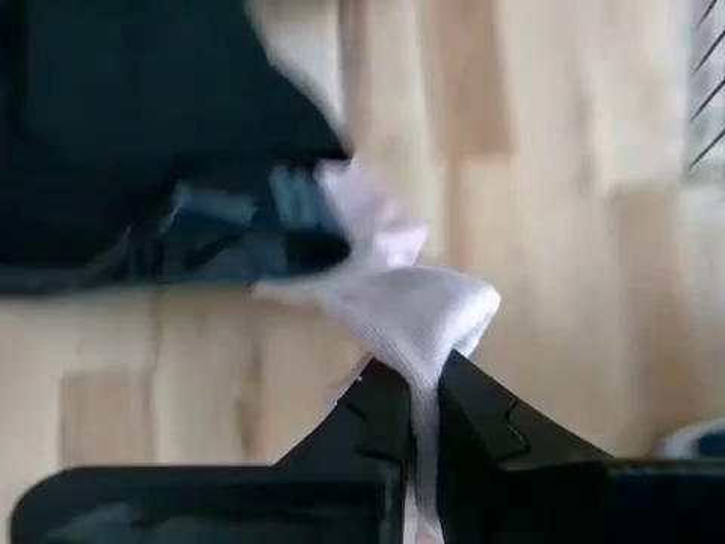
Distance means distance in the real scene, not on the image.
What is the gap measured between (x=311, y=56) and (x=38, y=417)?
0.22m

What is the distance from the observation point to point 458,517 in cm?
7.2

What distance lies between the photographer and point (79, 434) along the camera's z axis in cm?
21.6

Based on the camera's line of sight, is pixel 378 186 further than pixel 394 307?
Yes

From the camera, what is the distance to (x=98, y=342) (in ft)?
0.73

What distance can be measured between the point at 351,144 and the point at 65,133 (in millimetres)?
127

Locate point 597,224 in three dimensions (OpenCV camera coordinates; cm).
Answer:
(12.1, -2.4, 24.9)

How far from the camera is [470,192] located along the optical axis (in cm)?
24.9

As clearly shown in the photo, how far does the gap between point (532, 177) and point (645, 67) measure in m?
0.10

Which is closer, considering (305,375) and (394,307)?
(394,307)

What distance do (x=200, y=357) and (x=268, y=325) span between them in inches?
1.33

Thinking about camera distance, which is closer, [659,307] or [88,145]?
[88,145]

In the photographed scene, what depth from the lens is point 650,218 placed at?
0.824 feet

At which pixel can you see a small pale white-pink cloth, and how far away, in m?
(393, 295), 0.109 m

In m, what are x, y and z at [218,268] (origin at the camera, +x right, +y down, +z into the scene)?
(-0.057, -0.001, 0.195)

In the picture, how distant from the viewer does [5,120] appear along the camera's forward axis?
17.1cm

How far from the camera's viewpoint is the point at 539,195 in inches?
9.86

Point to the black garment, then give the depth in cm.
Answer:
[107,138], 17.3 cm

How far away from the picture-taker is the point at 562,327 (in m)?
0.24
